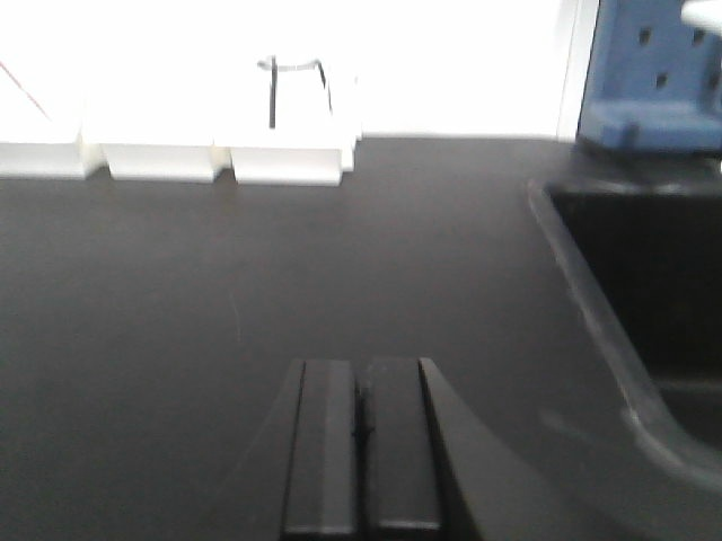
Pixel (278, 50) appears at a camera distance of 32.4 inches.
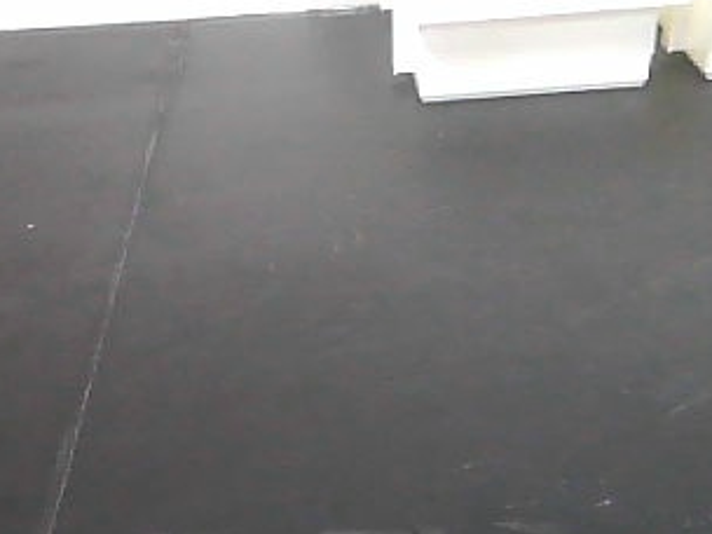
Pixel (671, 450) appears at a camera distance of 14.8 inches.
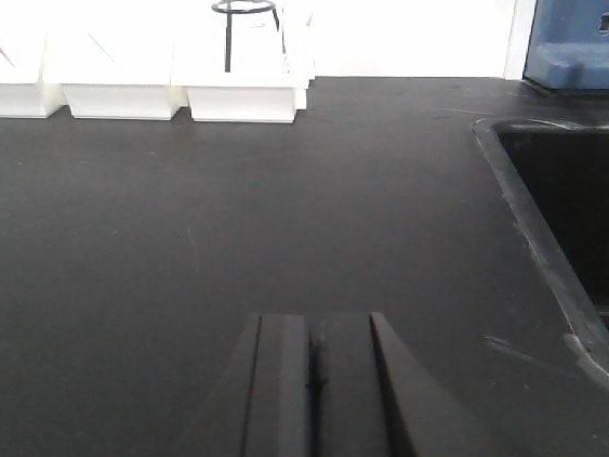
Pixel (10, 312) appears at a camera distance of 14.7 inches.
